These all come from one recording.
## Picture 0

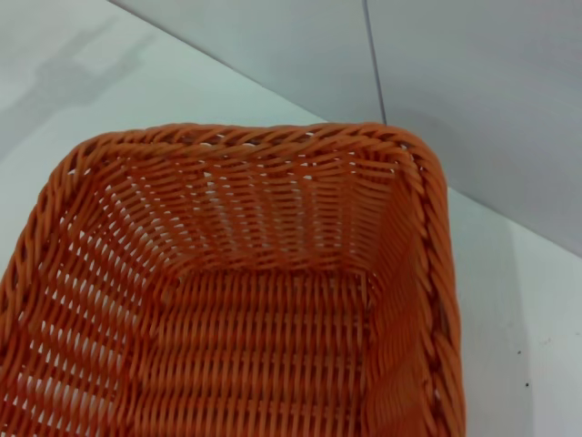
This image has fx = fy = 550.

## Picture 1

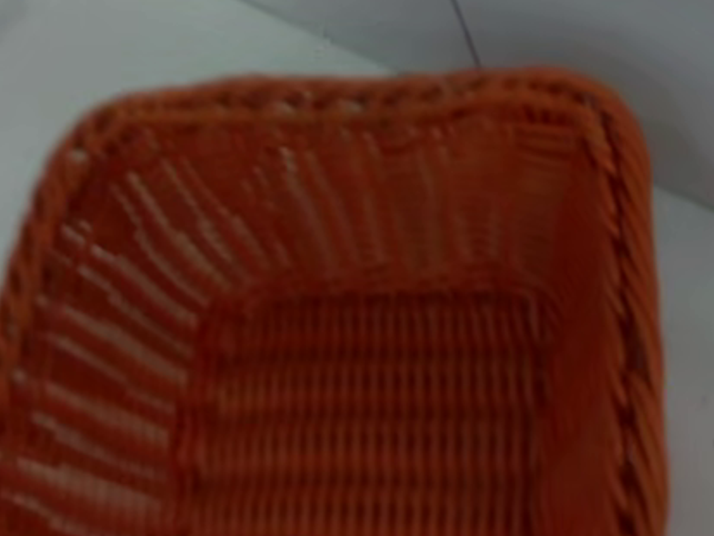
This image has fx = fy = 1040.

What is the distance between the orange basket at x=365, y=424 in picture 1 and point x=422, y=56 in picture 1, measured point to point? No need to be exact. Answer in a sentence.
The real-world distance between the orange basket at x=365, y=424 in picture 1 and point x=422, y=56 in picture 1 is approximately 15 cm.
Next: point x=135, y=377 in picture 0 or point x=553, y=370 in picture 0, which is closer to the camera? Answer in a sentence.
Between point x=135, y=377 in picture 0 and point x=553, y=370 in picture 0, the lens is nearest to point x=553, y=370 in picture 0.
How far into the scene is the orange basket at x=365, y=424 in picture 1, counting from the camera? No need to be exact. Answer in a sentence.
From the lens, the orange basket at x=365, y=424 in picture 1 is about 37 cm away.
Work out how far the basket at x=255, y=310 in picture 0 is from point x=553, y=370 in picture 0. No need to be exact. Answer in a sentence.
Between the basket at x=255, y=310 in picture 0 and point x=553, y=370 in picture 0, the distance is 16 cm.
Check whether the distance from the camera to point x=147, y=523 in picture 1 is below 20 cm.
No
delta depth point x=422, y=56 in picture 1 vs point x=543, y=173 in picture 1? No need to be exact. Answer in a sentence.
The range offset of point x=422, y=56 in picture 1 beyond point x=543, y=173 in picture 1 is 9 cm.
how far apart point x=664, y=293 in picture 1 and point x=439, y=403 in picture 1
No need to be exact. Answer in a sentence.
As the crow flies, point x=664, y=293 in picture 1 to point x=439, y=403 in picture 1 is 9 cm.
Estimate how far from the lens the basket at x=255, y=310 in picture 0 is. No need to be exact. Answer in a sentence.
The range from the camera to the basket at x=255, y=310 in picture 0 is 32 cm.
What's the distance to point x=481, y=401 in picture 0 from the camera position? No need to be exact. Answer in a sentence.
Looking through the camera, point x=481, y=401 in picture 0 is about 26 cm away.
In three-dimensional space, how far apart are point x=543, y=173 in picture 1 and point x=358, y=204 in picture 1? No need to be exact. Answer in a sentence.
A string stretched from point x=543, y=173 in picture 1 to point x=358, y=204 in picture 1 would measure 7 cm.
